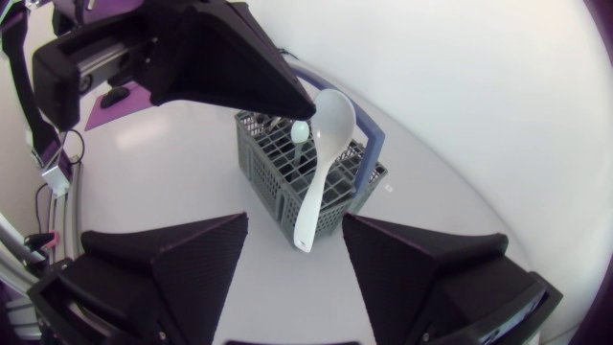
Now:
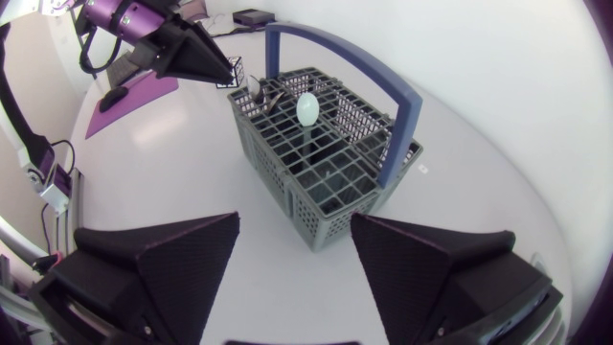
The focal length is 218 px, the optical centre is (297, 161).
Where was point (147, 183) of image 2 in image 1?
[147, 181]
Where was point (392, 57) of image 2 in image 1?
[372, 92]
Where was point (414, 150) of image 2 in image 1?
[380, 172]
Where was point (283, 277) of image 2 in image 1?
[269, 268]
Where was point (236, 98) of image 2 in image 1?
[241, 118]
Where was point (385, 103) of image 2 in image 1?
[359, 135]
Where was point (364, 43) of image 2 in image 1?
[348, 77]
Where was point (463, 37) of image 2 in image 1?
[437, 78]
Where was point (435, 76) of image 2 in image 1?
[408, 111]
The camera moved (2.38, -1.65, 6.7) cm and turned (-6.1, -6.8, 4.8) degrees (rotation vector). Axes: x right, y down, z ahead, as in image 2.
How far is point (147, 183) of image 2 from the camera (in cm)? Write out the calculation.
In image 1: (147, 181)
Lens distortion: too large to triangulate
Depth ≈ 32.8 cm
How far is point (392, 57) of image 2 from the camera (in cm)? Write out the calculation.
In image 1: (372, 92)
Lens distortion: too large to triangulate
Depth ≈ 56.9 cm
